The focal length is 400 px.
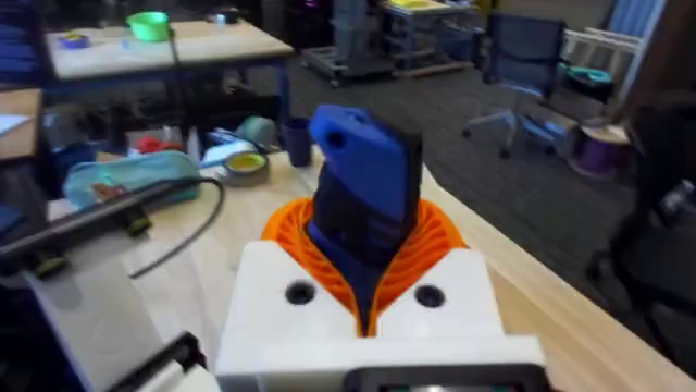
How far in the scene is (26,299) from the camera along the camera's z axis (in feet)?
0.904

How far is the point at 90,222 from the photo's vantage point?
29.4 centimetres

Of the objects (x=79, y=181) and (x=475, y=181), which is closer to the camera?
(x=79, y=181)

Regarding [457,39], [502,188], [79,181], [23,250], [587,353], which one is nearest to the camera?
[23,250]

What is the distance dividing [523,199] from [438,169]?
0.505 metres

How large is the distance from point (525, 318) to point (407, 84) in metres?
3.262

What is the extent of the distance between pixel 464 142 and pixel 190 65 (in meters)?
1.815

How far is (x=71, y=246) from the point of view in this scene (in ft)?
0.943

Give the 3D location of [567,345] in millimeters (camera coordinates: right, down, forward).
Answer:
(306, 222, 567)

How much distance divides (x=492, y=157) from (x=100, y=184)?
7.546 ft

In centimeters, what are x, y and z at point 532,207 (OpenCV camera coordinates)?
(95.7, 9.1, 212.0)

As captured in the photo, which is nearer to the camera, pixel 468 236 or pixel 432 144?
pixel 468 236

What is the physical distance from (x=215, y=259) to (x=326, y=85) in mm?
3046

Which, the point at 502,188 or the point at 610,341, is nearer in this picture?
the point at 610,341

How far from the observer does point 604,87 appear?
9.609 ft

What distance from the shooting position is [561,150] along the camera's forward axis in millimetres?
2666

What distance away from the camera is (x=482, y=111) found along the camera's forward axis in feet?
10.411

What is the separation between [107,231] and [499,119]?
3.033 metres

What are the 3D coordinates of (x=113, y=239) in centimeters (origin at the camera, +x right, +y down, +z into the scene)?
(-18.4, 3.8, 30.6)

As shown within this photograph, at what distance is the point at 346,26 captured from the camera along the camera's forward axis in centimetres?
364.6

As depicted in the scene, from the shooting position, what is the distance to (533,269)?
2.246 ft

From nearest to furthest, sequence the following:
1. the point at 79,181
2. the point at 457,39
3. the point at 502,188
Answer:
the point at 79,181 → the point at 502,188 → the point at 457,39

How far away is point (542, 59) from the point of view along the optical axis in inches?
89.32
